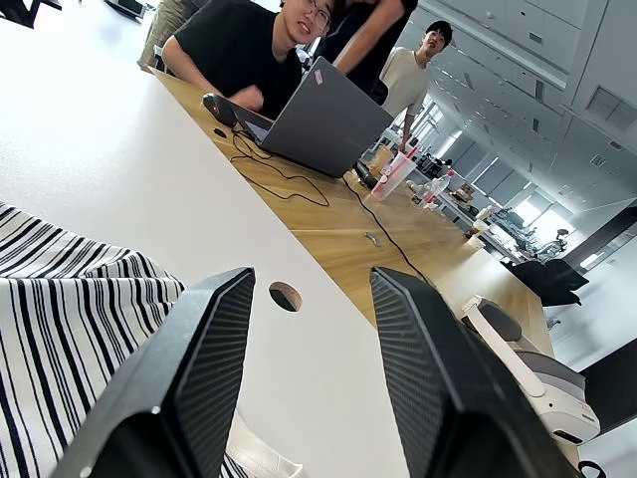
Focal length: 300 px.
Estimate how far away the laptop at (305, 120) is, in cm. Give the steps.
Physical size ≈ 22.4 cm
Opposite edges: (277, 153), (344, 77)
Size in the image = √((344 − 277)² + (153 − 77)²) = 101 px
Depth = focal length × physical size ÷ size in the image = 300 × 22.4 ÷ 101 = 66.5 cm
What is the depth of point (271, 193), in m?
0.570
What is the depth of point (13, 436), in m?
0.152
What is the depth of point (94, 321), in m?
0.218
